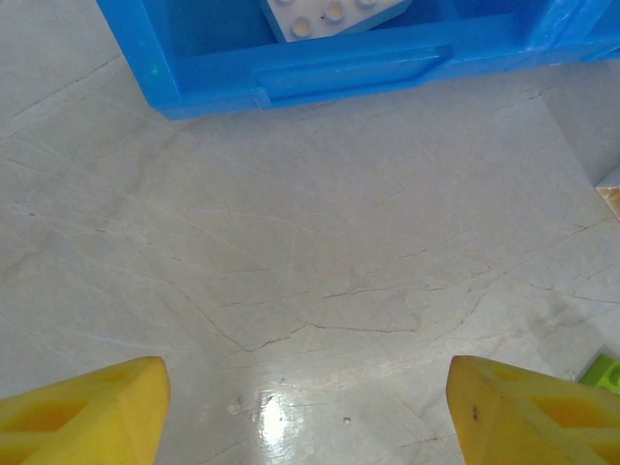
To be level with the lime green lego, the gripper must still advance 0.092 m.
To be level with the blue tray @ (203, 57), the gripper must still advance 0.076 m.
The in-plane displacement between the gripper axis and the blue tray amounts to 0.035 m to the left and 0.070 m up.
